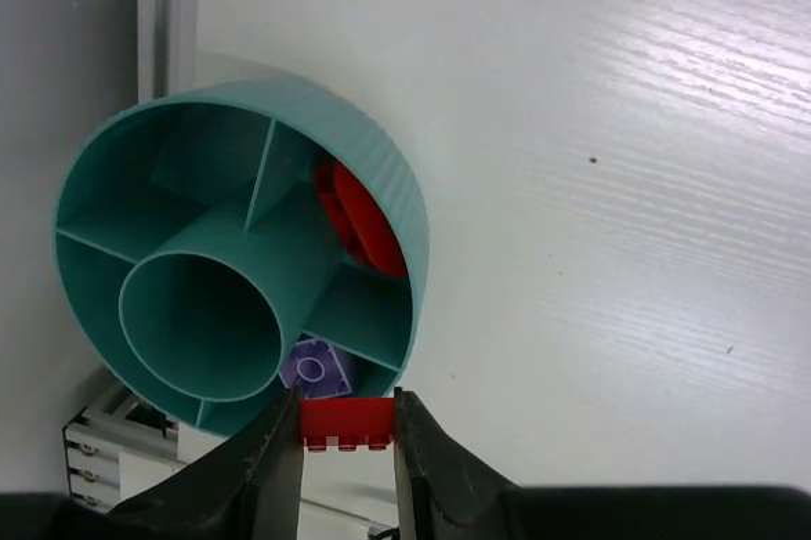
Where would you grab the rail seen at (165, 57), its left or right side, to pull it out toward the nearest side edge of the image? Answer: Left.
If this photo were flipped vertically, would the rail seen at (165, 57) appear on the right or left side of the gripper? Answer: Left.
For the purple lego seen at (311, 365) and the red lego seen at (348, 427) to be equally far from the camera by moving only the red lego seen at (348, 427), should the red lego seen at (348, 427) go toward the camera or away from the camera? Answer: Away from the camera.
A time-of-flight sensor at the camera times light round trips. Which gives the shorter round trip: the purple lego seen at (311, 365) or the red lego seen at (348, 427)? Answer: The red lego.
